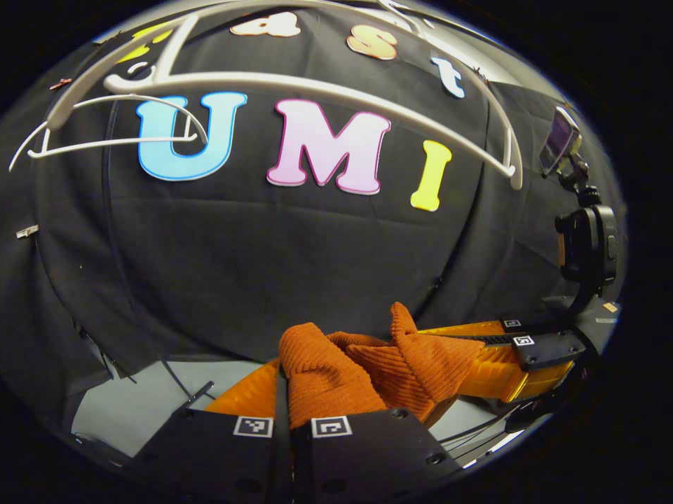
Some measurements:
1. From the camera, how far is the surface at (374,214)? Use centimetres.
About 70.7 cm
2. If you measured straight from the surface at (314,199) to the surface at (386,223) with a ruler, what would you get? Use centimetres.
About 26.2 cm
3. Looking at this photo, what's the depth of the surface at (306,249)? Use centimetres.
About 68.9 cm
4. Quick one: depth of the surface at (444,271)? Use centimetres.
About 91.5 cm
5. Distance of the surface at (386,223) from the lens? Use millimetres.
About 734 mm
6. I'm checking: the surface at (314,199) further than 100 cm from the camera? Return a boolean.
False
